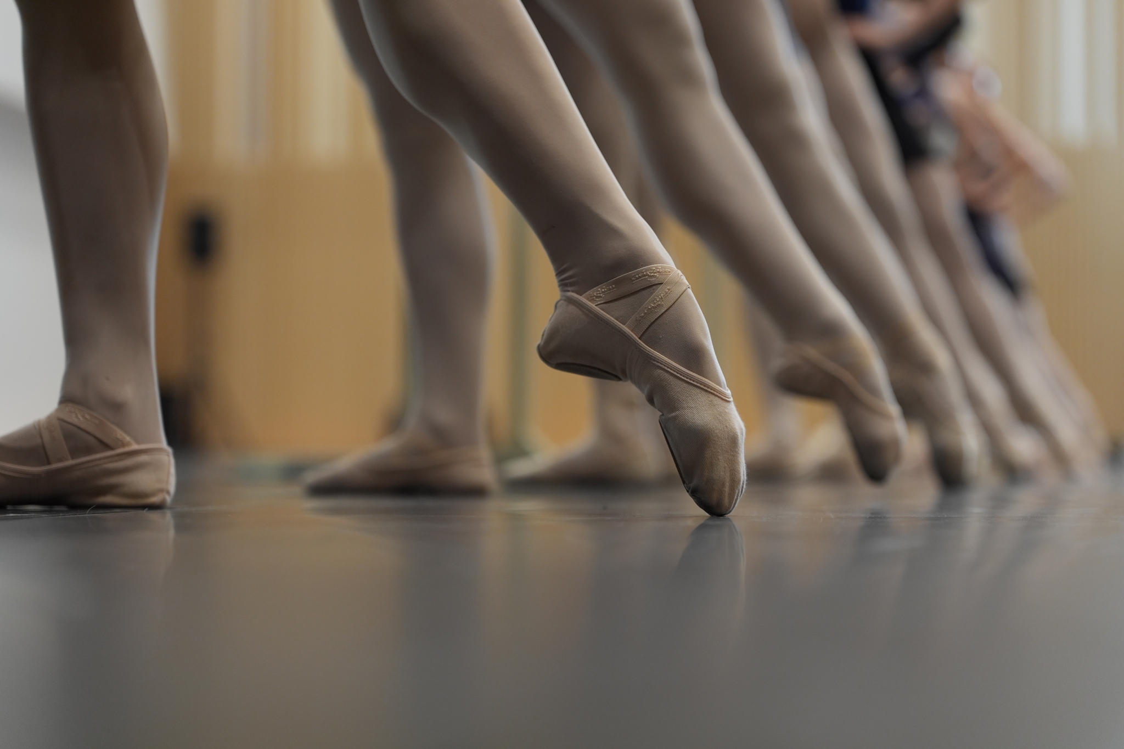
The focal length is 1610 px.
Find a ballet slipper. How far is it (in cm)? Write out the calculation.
Position in the image: (656, 377)
Edge pixels: (588, 292), (743, 490)
Apparent span = √((743 - 588)² + (490 - 292)²) = 251 px
Actual span ≈ 18.0 cm
Distance = focal length · actual span / apparent span = 1610 · 18.0 / 251 = 115.5 cm
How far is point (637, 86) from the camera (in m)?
1.425
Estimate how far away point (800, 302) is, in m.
1.531
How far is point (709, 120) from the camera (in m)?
1.455
